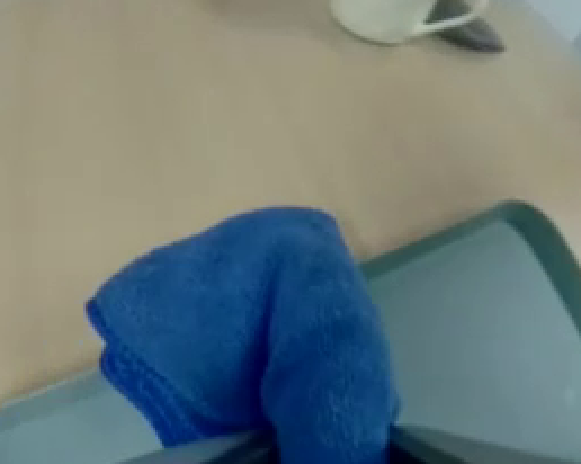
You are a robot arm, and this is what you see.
distance from the tray seen at 537,348 to point 152,197 (centimeters)? Don't use digits. twenty-two centimetres
distance from point 199,143 to point 37,19 (centimeters)? Don't use digits. twenty centimetres
distance from point 66,393 to point 246,190 (centimeters)? Don't use digits. twelve centimetres
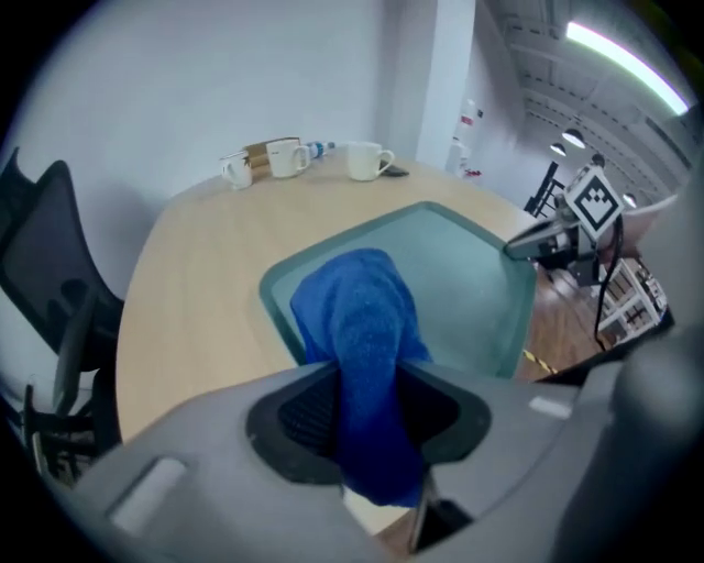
distance from the blue cloth seen at 358,319 to point 484,265 (centimeters)? Don't use digits. twenty-one centimetres
distance from point 315,210 to point 204,271 (centimeters)? Don't use digits. twenty centimetres
distance from point 424,320 to point 397,234 (centimeters)? Don't use digits. fourteen centimetres
